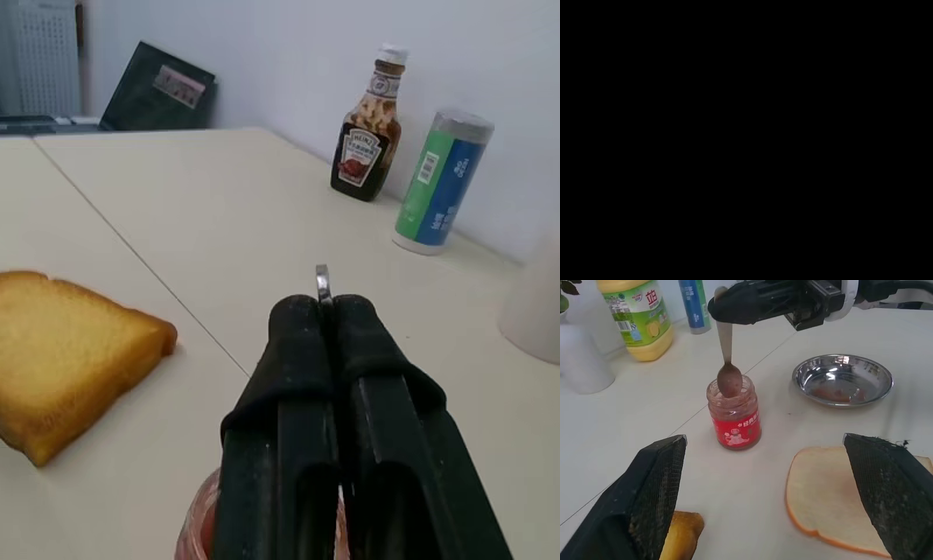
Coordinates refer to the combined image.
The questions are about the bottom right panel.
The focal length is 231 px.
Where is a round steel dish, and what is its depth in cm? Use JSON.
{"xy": [804, 372], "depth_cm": 36.7}
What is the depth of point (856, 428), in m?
0.286
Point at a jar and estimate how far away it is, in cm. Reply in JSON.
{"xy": [733, 415], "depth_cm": 24.5}
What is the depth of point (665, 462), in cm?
7.7
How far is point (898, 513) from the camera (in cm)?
6.7
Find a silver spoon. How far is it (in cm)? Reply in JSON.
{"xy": [727, 361], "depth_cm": 23.7}
